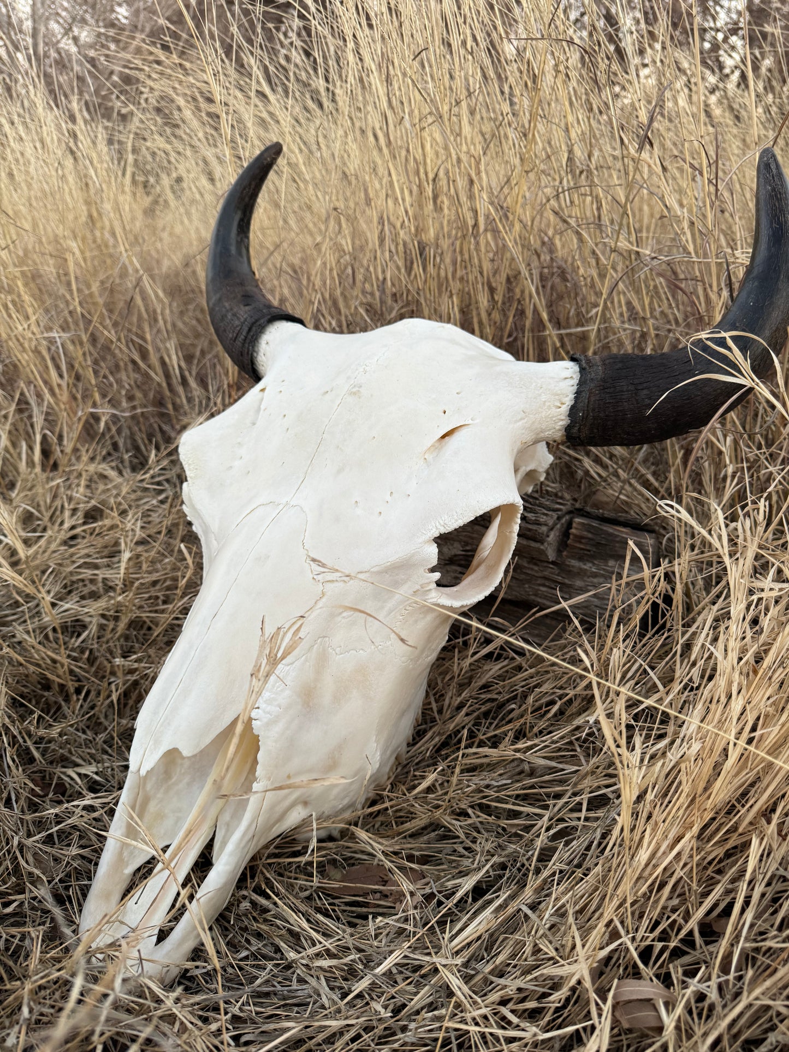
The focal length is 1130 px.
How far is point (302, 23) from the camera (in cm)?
124.6
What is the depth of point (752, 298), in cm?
78.1
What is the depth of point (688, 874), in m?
0.73
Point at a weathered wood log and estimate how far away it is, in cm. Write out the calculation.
Position in the image: (559, 557)
Opposite edges: (440, 552), (657, 561)
Apparent span = sqrt((657 - 440)^2 + (561 - 552)^2) = 217 px
True span: about 18.1 cm
Depth = focal length * true span / apparent span = 1130 * 18.1 / 217 = 94.3 cm
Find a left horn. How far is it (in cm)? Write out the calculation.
Position in the image: (237, 268)
Opposite edges: (239, 367), (266, 146)
Apparent span = sqrt((266 - 239)^2 + (367 - 146)^2) = 223 px
True span: about 19.0 cm
Depth = focal length * true span / apparent span = 1130 * 19.0 / 223 = 96.3 cm
